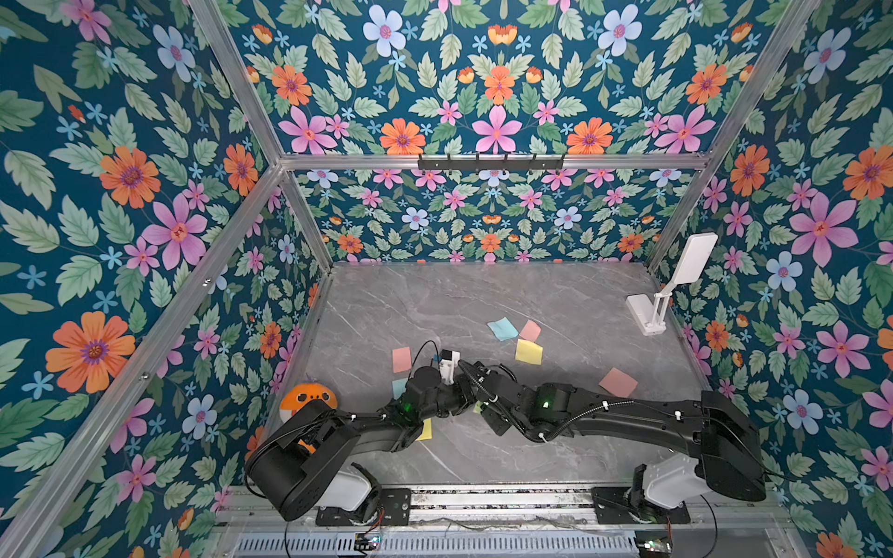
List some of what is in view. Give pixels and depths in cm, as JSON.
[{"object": "black hook rail", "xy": [449, 163], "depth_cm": 93.6}, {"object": "white phone stand", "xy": [697, 248], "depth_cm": 81.6}]
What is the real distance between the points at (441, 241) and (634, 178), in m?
0.634
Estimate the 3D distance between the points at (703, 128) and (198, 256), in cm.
123.6
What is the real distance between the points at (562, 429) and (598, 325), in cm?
61.1
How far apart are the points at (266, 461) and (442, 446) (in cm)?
47.0
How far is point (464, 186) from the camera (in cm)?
103.0
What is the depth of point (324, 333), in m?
1.056
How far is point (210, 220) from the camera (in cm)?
73.7
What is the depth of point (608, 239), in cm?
119.1
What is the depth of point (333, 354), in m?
1.003
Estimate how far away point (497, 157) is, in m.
0.950
